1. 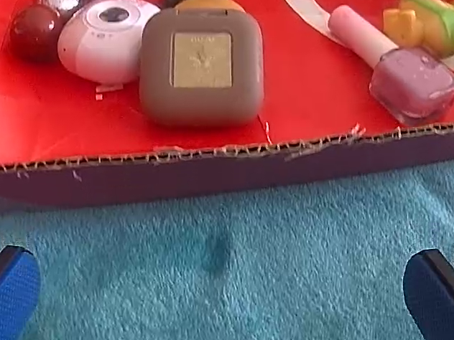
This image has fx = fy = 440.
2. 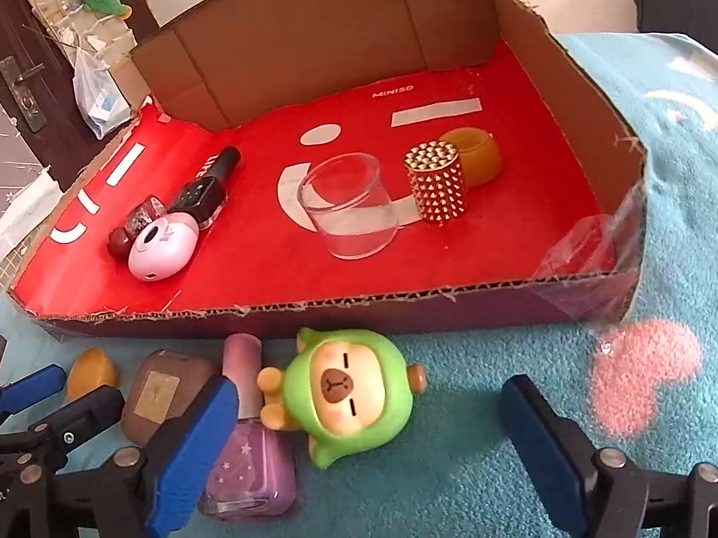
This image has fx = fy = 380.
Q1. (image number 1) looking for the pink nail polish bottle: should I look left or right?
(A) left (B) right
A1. (B) right

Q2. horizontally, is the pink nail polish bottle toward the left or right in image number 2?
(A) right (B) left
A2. (B) left

